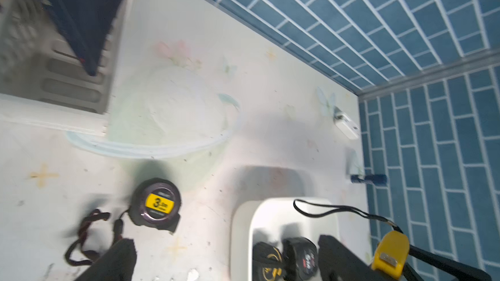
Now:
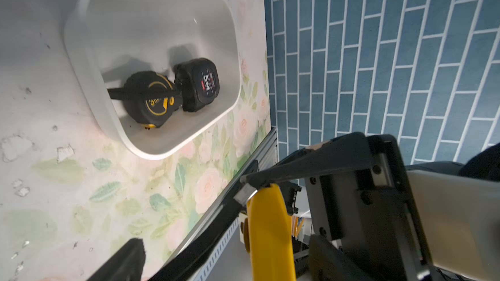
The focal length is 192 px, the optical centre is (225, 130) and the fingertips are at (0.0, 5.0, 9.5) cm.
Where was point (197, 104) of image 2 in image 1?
[297, 279]
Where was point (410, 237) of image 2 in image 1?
out of view
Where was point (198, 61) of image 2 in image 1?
[303, 242]
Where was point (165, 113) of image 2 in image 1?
out of view
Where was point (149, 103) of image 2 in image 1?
[264, 270]
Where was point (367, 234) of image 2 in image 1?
out of view
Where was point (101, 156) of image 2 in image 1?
out of view
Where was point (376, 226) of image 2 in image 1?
out of view
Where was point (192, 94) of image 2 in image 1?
[294, 268]
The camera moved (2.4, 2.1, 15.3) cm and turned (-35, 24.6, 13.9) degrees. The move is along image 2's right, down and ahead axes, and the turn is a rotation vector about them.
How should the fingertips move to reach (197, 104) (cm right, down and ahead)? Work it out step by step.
Match in image 1: (297, 279)
Lens distortion: small, but non-square pixels can throw off triangulation
Depth ~ 29.7 cm
Right of the camera ~ -4.3 cm
Down from the camera ~ -3.7 cm
From the fingertips = (right, down, depth) - fingertips = (-4.3, -3.7, 29.7) - (0.0, 5.0, 9.5) = (-4.3, -8.7, 20.2) cm
Between the fingers? no
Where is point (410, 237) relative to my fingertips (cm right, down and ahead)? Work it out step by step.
Match in image 1: out of view, so can't triangulate
Depth ~ 11.3 cm
Right of the camera ~ 10.9 cm
Down from the camera ~ 5.9 cm
From the fingertips = (right, down, depth) - fingertips = (10.9, 5.9, 11.3) - (0.0, 5.0, 9.5) = (10.9, 0.9, 1.8) cm
Between the fingers? no
